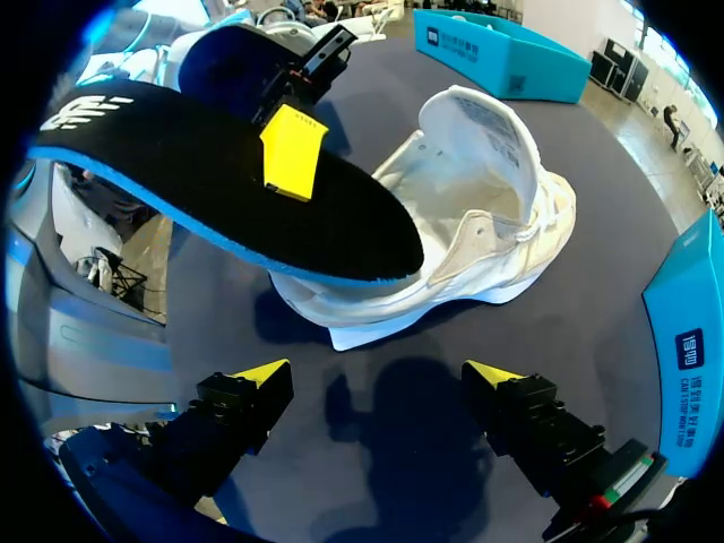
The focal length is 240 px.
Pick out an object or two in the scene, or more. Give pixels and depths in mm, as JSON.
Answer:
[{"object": "shoe", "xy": [487, 215], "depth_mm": 108}, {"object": "insole", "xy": [215, 171], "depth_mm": 59}]

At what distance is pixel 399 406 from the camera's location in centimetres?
18.3

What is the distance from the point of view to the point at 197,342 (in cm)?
22.4

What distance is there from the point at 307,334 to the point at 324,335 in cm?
1.7

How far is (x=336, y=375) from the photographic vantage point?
0.20 meters

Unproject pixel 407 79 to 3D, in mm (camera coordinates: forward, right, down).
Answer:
(355, 61, -402)

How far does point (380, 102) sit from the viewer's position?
1.076 ft

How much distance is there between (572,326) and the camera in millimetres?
181

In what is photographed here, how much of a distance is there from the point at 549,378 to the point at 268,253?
0.24 metres

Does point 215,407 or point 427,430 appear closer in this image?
point 215,407

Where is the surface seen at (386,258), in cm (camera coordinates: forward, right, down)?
(10.6, 0.4, -0.9)

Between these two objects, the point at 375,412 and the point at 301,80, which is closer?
the point at 301,80

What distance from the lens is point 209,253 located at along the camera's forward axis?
0.864ft

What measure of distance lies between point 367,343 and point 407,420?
7.8 centimetres

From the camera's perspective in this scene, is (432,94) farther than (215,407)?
Yes

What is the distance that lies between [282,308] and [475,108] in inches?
8.97

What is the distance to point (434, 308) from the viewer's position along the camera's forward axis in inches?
8.15

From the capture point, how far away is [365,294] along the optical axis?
0.431 ft
